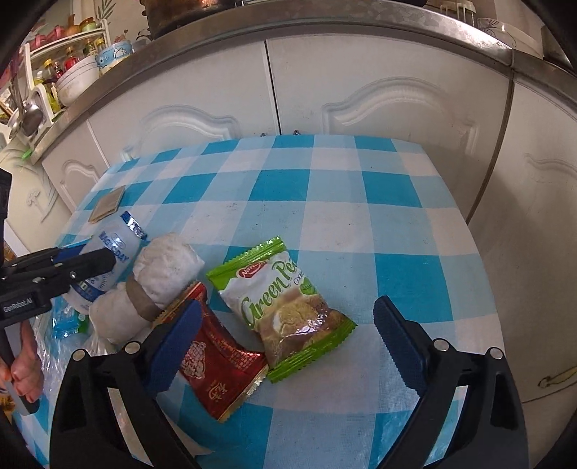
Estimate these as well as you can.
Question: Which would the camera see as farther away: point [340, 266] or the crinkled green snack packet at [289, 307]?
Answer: Probably point [340, 266].

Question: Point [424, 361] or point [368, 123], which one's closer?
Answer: Point [424, 361], I think.

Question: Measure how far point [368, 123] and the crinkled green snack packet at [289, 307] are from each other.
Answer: Close to 11.7 inches.

